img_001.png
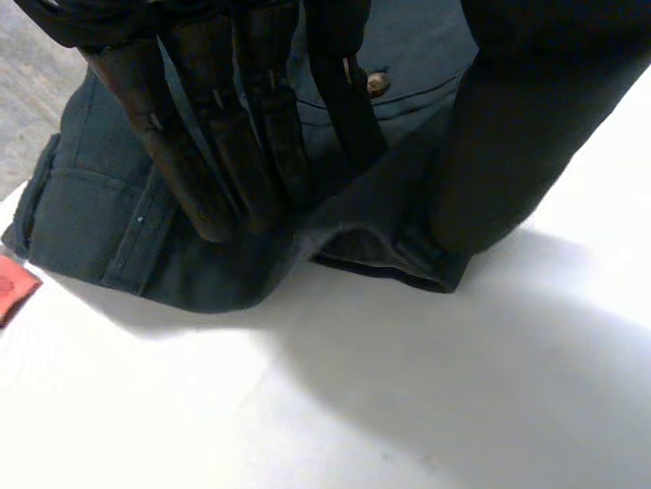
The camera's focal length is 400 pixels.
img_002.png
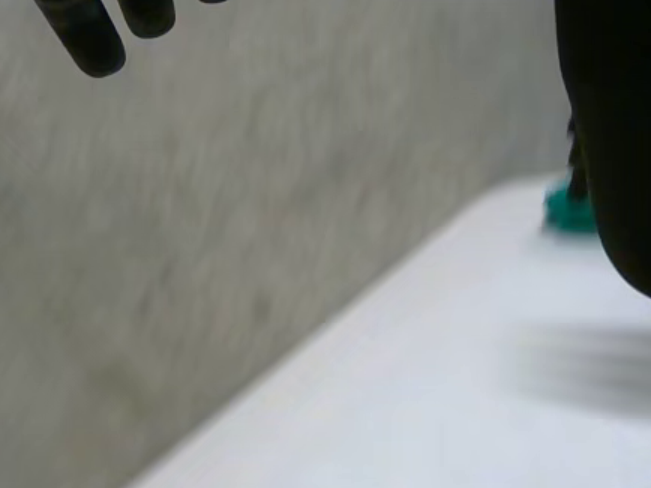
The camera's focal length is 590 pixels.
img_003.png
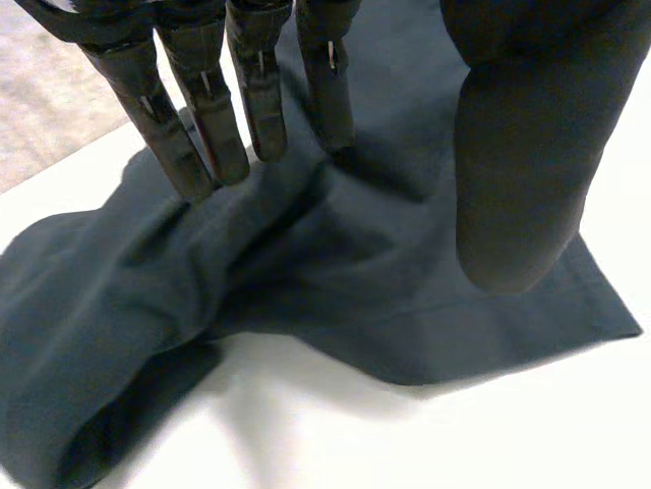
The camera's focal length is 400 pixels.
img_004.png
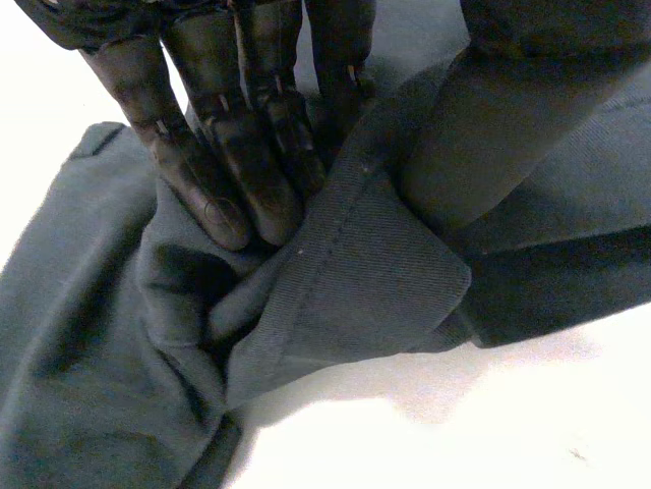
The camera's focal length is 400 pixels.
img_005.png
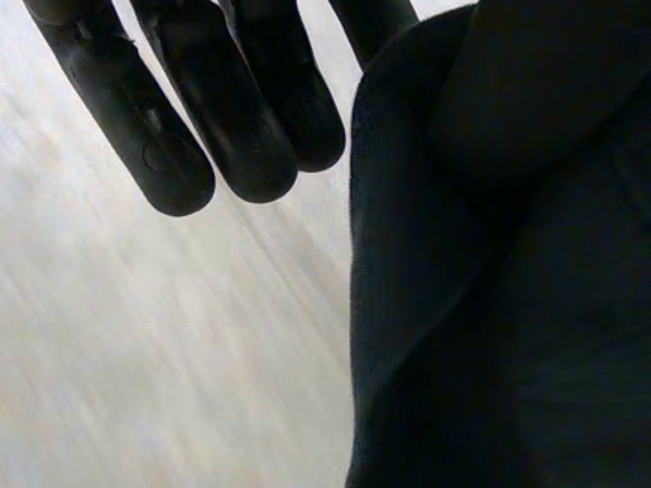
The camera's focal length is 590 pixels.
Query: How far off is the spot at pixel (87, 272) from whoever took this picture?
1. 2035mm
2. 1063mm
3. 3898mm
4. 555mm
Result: 4. 555mm
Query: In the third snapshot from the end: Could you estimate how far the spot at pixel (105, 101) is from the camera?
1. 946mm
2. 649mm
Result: 2. 649mm
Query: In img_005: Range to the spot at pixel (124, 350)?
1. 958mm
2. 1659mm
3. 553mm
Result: 3. 553mm
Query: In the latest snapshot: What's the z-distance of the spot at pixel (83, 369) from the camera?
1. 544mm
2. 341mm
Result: 1. 544mm
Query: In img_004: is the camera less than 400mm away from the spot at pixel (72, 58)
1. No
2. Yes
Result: 1. No
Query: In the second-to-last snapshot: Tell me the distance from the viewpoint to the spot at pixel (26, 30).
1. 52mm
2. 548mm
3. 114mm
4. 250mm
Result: 2. 548mm
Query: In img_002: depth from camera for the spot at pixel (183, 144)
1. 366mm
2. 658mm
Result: 2. 658mm
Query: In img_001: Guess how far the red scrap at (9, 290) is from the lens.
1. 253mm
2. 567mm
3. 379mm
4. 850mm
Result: 1. 253mm
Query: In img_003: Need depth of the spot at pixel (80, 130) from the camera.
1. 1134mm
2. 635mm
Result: 2. 635mm
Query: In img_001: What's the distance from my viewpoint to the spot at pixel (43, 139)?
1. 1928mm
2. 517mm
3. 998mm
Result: 2. 517mm
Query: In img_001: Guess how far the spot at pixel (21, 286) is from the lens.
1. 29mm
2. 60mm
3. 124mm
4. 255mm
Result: 4. 255mm
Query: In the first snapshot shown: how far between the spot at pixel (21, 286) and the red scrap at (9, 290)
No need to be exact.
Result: 7mm
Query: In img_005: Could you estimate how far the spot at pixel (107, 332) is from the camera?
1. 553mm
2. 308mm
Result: 1. 553mm
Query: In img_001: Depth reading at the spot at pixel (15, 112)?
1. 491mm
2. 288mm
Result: 1. 491mm
